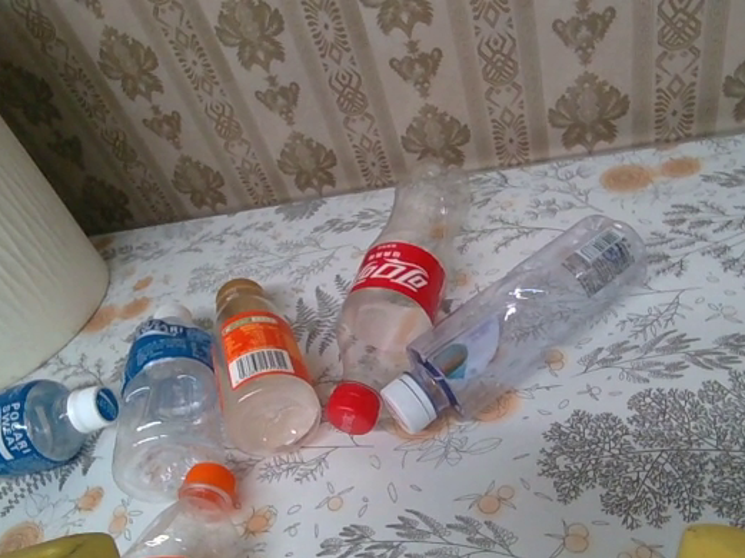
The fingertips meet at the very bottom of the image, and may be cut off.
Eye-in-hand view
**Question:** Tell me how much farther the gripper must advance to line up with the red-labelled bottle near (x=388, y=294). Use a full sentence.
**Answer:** In the pointing direction, the distance still to close between the jaws and the red-labelled bottle near (x=388, y=294) is 10.2 inches.

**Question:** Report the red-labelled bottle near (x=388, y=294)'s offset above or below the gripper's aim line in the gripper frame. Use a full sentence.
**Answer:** The gripper's vertical error to the red-labelled bottle near (x=388, y=294), expressed in its own frame, is 1.9 inches down.

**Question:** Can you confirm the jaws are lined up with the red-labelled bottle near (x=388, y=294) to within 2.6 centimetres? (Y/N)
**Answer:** N

